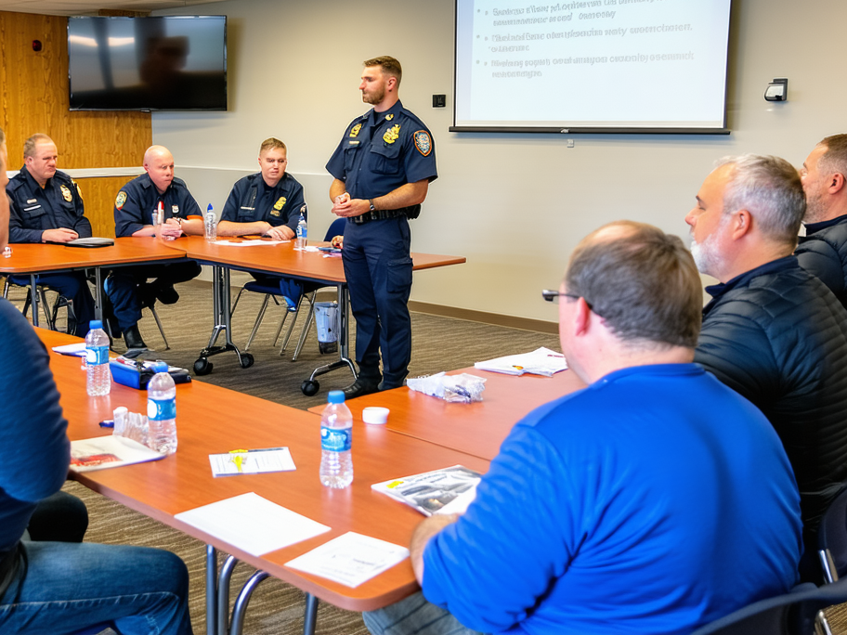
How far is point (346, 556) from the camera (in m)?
1.66
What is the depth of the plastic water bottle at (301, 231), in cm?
598.0
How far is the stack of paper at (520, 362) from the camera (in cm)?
305.1
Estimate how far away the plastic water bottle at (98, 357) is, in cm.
276.0
